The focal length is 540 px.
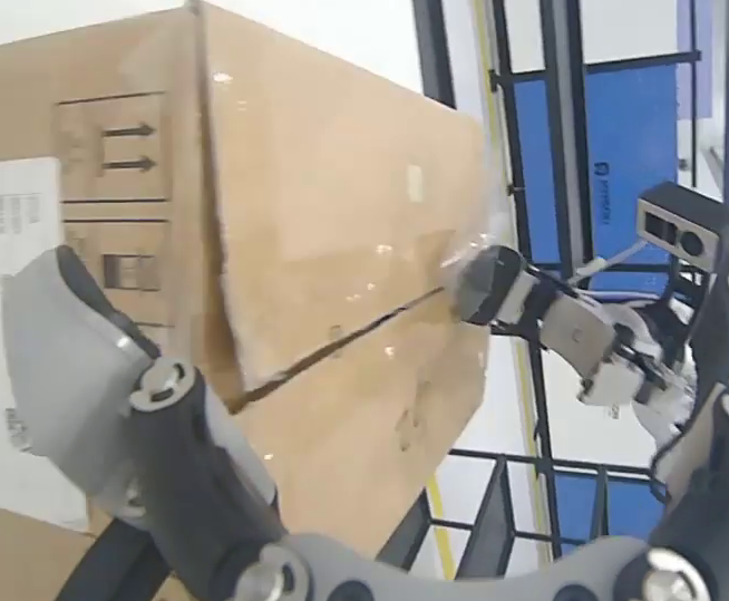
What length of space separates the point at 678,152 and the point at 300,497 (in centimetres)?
289.3

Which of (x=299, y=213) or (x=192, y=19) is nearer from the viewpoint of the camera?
(x=192, y=19)

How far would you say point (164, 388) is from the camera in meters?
0.09

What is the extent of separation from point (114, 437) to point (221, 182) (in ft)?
0.32

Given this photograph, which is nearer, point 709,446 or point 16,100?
point 709,446

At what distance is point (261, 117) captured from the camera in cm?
18.0

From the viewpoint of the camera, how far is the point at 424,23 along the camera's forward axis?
119.0cm

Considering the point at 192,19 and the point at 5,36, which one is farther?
the point at 5,36

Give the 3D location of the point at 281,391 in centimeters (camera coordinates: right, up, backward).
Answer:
(-2.9, -3.2, -20.4)

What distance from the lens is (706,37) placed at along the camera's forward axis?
2.22 metres

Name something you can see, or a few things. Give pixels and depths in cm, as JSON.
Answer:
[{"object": "box", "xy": [304, 194], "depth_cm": 20.3}]

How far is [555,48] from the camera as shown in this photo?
0.85 metres

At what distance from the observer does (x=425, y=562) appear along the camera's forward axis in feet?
7.19

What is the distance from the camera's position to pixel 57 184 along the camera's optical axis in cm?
19.4

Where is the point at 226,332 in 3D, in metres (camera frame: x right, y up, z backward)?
(-0.043, -0.010, -0.183)

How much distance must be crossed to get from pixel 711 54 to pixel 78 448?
307.5 cm

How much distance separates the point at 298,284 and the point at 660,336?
0.27 m

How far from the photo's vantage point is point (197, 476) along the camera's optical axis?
0.08 metres
